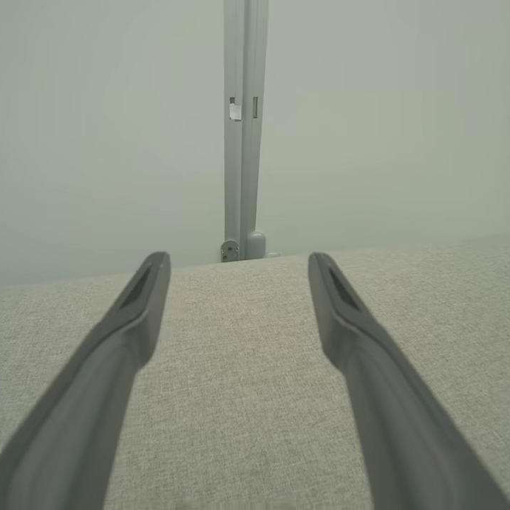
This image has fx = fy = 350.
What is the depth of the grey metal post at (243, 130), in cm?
63.6
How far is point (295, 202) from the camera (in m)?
0.697
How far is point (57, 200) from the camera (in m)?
0.578
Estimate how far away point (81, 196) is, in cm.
58.5
